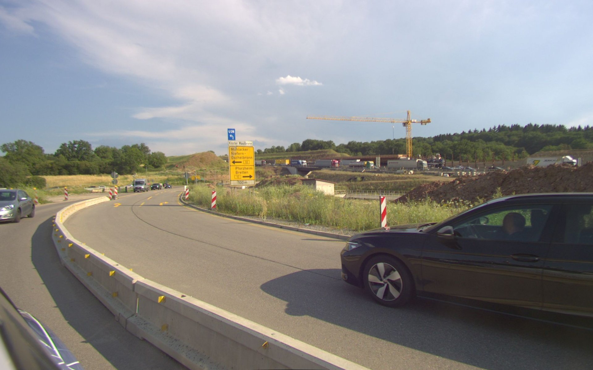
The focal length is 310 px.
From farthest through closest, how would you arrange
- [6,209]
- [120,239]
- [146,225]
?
1. [6,209]
2. [146,225]
3. [120,239]

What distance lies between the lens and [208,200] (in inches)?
897

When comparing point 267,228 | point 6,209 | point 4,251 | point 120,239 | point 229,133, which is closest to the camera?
point 4,251

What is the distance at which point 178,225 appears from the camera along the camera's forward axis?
42.6 ft

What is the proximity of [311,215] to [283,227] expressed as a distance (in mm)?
2130

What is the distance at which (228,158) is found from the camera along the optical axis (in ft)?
75.5

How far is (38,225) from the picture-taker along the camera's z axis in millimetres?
12792

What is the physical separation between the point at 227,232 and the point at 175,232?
6.30 feet

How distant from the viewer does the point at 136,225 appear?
42.0 feet

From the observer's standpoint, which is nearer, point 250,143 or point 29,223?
point 29,223

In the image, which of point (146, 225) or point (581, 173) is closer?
point (146, 225)

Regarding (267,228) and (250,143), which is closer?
(267,228)

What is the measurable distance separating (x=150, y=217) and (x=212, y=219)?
371 cm

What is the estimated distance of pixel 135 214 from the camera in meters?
18.4

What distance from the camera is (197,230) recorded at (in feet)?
37.4

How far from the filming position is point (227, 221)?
558 inches

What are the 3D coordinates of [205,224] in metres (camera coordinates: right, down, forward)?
(-3.72, 1.69, 13.20)

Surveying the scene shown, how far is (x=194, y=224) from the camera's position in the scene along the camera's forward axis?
13315 millimetres

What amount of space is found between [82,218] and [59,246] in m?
10.4

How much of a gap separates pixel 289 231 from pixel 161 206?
18.0 metres

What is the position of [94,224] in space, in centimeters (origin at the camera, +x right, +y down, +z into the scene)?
(-861, 169, 1343)

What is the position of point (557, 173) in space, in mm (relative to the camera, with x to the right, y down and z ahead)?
(12545, -469, 14562)

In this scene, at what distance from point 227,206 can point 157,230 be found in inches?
324
